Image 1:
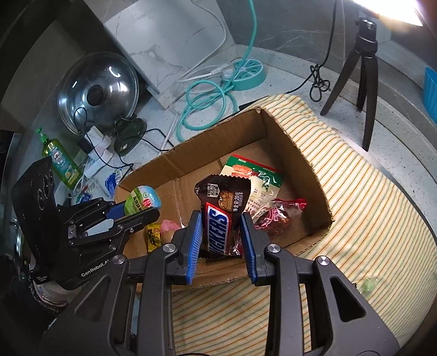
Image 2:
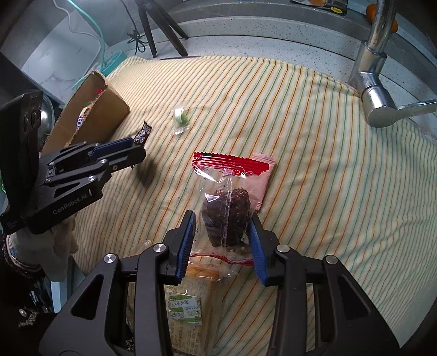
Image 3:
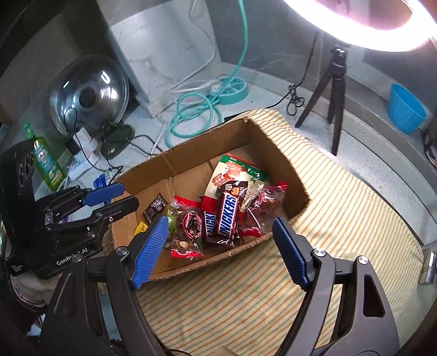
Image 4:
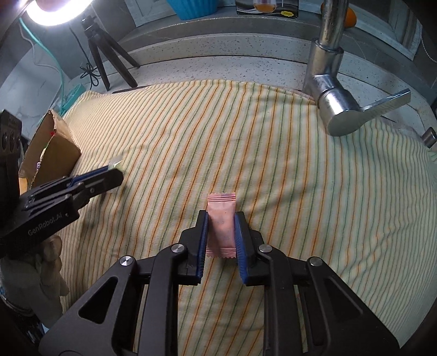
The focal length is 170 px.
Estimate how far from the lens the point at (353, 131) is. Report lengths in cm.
12.7
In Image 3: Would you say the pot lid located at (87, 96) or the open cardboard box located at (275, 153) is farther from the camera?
pot lid
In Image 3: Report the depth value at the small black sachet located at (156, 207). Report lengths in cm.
25.7
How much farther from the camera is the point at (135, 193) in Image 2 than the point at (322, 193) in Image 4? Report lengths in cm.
6.4
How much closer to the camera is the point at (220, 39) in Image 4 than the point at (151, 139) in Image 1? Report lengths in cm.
17.1
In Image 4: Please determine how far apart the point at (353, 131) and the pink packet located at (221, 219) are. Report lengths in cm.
15.5
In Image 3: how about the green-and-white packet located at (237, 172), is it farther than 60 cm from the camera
Nope.
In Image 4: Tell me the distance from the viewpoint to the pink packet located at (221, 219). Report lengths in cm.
12.0
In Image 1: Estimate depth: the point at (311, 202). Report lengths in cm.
15.7
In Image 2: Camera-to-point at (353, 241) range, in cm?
10.8
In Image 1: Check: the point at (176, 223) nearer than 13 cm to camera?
Nope.
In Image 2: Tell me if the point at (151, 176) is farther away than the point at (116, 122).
Nope.
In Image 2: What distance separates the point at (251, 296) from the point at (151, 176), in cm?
16.5
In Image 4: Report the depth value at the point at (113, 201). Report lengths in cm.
15.6
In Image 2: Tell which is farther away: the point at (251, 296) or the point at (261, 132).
point at (261, 132)
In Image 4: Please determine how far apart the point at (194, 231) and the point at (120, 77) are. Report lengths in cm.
45.6
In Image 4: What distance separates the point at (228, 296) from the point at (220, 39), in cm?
37.7
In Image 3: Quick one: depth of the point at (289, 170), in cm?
19.9
